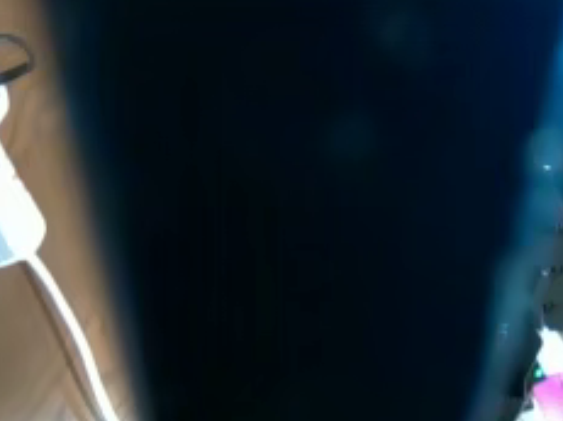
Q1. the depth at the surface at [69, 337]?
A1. 674 millimeters

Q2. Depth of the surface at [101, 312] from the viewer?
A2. 735 millimeters

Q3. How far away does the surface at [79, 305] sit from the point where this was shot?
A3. 704 millimeters

